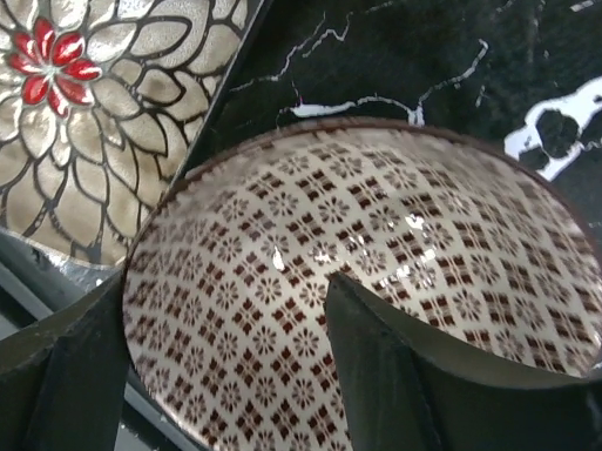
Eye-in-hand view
the dark square floral plate at <33, 73> offset left or right = Left: 6 cm
measured depth of the dark square floral plate at <33, 73> = 14 cm
